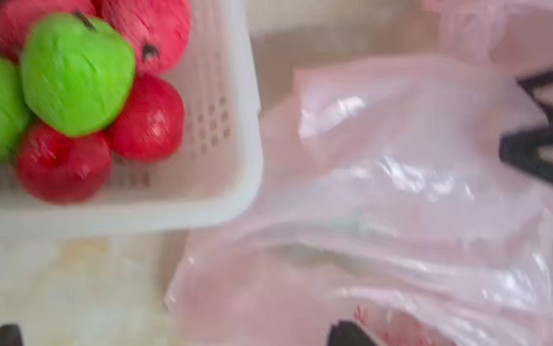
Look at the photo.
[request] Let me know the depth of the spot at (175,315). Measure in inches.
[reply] 12.1 inches
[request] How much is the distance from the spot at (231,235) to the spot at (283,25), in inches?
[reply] 9.8 inches
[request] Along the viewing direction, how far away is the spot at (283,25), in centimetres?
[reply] 43.7 centimetres
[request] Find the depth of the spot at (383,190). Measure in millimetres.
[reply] 267 millimetres
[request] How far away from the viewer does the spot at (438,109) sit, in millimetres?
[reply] 275 millimetres
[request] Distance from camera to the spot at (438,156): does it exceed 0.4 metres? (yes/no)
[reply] no
